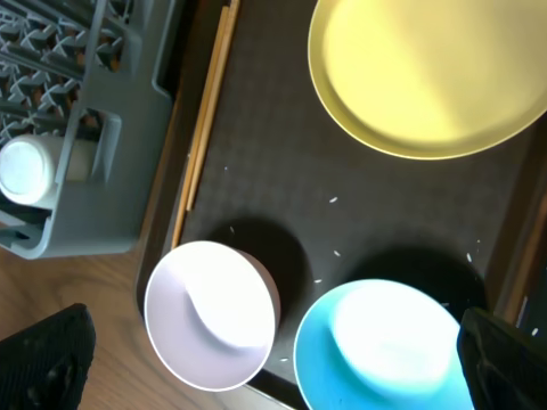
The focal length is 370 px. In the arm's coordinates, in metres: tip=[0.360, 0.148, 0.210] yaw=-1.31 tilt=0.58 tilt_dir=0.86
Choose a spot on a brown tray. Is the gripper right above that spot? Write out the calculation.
Brown tray: pixel (452, 206)
Spot straight below the gripper: (367, 258)
Error right in the image ≈ 0.064 m
Error up in the image ≈ 0.041 m
Image right, in the arm's axes = (cos(yaw), sin(yaw)) = (cos(-1.31), sin(-1.31)) = (0.258, -0.966)
Image up, in the arm's axes = (-sin(yaw), cos(yaw)) = (0.966, 0.258)
Move = error right × image right + error up × image up = 0.064 × (0.258, -0.966) + 0.041 × (0.966, 0.258) = (0.056, -0.051) m
New position = tip + move = (0.360, 0.148) + (0.056, -0.051) = (0.416, 0.097) m
Distance to move = √(0.056² + (-0.051)²) = 0.076 m
Lined up (within 0.02 m)? 0.076 ≥ 0.02, so no
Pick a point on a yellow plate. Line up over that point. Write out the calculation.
Yellow plate: pixel (440, 73)
Spot straight below the gripper: (367, 258)
Error right in the image ≈ 0.057 m
Error up in the image ≈ 0.142 m
Image right, in the arm's axes = (cos(yaw), sin(yaw)) = (cos(-1.31), sin(-1.31)) = (0.258, -0.966)
Image up, in the arm's axes = (-sin(yaw), cos(yaw)) = (0.966, 0.258)
Move = error right × image right + error up × image up = 0.057 × (0.258, -0.966) + 0.142 × (0.966, 0.258) = (0.152, -0.018) m
New position = tip + move = (0.360, 0.148) + (0.152, -0.018) = (0.512, 0.130) m
Distance to move = √(0.152² + (-0.018)²) = 0.153 m
Lined up to begin with (within 0.02 m)? 0.153 ≥ 0.02, so no
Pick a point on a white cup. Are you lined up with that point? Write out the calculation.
White cup: pixel (27, 161)
Spot straight below the gripper: (367, 258)
Error right in the image ≈ -0.251 m
Error up in the image ≈ 0.077 m
Image right, in the arm's axes = (cos(yaw), sin(yaw)) = (cos(-1.31), sin(-1.31)) = (0.258, -0.966)
Image up, in the arm's axes = (-sin(yaw), cos(yaw)) = (0.966, 0.258)
Move = error right × image right + error up × image up = -0.251 × (0.258, -0.966) + 0.077 × (0.966, 0.258) = (0.010, 0.262) m
New position = tip + move = (0.360, 0.148) + (0.010, 0.262) = (0.370, 0.410) m
Distance to move = √(0.010² + 0.262²) = 0.262 m
Lined up (within 0.02 m)? 0.262 ≥ 0.02, so no
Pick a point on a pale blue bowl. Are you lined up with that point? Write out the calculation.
Pale blue bowl: pixel (334, 388)
Spot straight below the gripper: (367, 258)
Error right in the image ≈ -0.022 m
Error up in the image ≈ -0.099 m
Image right, in the arm's axes = (cos(yaw), sin(yaw)) = (cos(-1.31), sin(-1.31)) = (0.258, -0.966)
Image up, in the arm's axes = (-sin(yaw), cos(yaw)) = (0.966, 0.258)
Move = error right × image right + error up × image up = -0.022 × (0.258, -0.966) + (-0.099) × (0.966, 0.258) = (-0.101, -0.004) m
New position = tip + move = (0.360, 0.148) + (-0.101, -0.004) = (0.259, 0.144) m
Distance to move = √((-0.101)² + (-0.004)²) = 0.101 m
Lined up (within 0.02 m)? 0.101 ≥ 0.02, so no
